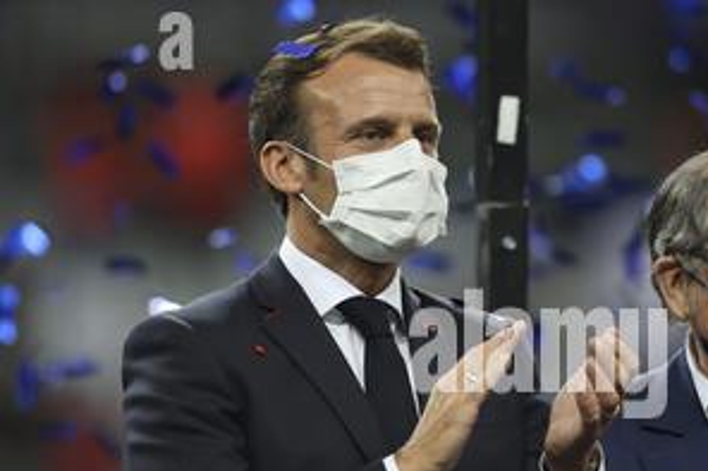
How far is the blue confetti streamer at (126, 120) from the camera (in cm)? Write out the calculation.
Opposite edges: (127, 104), (127, 139)
Real span ≈ 5.3 cm
Span in the image = 139 - 104 = 35 px
Focal length ≈ 3690 px
Distance from the camera = focal length × real span / span in the image = 3690 × 5.3 / 35 = 558.8 cm
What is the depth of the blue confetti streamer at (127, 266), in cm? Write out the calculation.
Opposite edges: (103, 263), (146, 266)
Real span ≈ 6.3 cm
Span in the image = √((146 - 103)² + (266 - 263)²) = 43 px
Distance from the camera = focal length × real span / span in the image = 3690 × 6.3 / 43 = 540.6 cm
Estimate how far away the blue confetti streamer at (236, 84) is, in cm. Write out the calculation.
Opposite edges: (217, 86), (252, 86)
Real span ≈ 5.0 cm
Span in the image = 252 - 217 = 35 px
Distance from the camera = focal length × real span / span in the image = 3690 × 5.0 / 35 = 527.1 cm
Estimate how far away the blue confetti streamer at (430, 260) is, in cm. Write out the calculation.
Opposite edges: (411, 257), (451, 266)
Real span ≈ 5.8 cm
Span in the image = √((451 - 411)² + (266 - 257)²) = 41 px
Distance from the camera = focal length × real span / span in the image = 3690 × 5.8 / 41 = 522.0 cm
